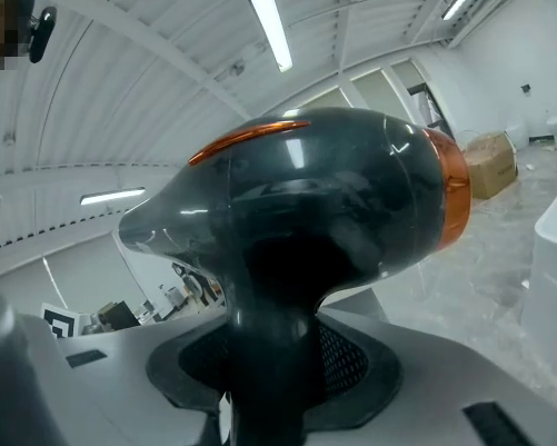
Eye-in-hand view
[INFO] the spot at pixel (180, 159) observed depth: 303.0 cm
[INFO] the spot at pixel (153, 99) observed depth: 139.2 cm
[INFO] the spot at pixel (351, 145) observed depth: 6.2 cm
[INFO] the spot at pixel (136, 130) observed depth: 162.8 cm
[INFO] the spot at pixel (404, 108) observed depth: 237.6 cm
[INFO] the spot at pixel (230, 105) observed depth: 213.8 cm
